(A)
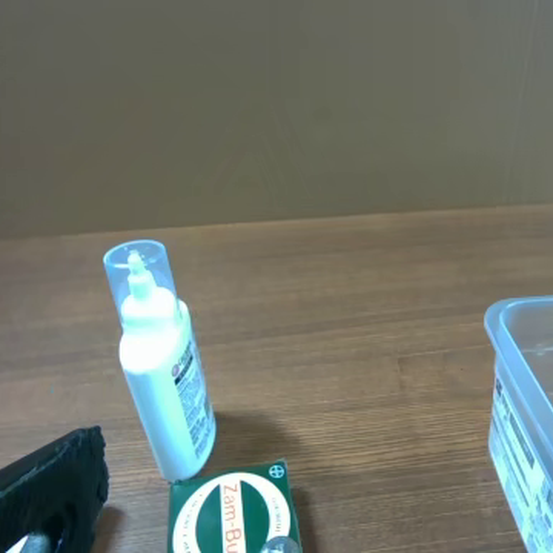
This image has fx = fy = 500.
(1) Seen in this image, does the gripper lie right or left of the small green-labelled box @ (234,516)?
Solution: right
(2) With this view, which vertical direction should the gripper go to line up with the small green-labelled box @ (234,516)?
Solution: down
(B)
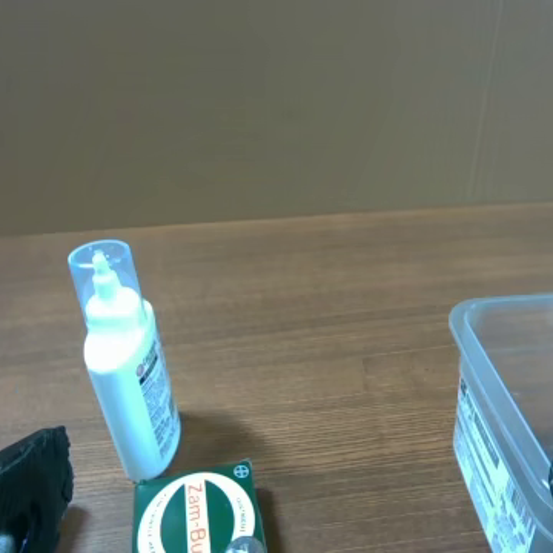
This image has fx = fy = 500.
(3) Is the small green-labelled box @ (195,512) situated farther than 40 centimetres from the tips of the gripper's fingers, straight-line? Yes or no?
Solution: no
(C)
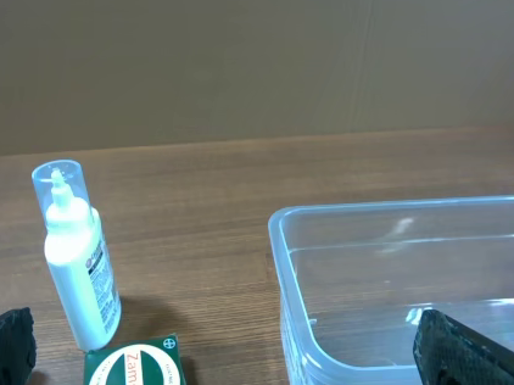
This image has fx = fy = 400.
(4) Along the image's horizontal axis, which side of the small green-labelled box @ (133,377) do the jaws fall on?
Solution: right
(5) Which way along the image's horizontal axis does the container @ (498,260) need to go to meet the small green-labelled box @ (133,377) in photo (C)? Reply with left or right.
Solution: left
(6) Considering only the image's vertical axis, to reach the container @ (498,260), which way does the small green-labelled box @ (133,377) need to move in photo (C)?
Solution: up
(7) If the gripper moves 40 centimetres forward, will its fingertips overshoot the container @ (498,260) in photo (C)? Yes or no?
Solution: yes
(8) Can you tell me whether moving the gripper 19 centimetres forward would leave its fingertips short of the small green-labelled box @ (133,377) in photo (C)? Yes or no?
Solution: no
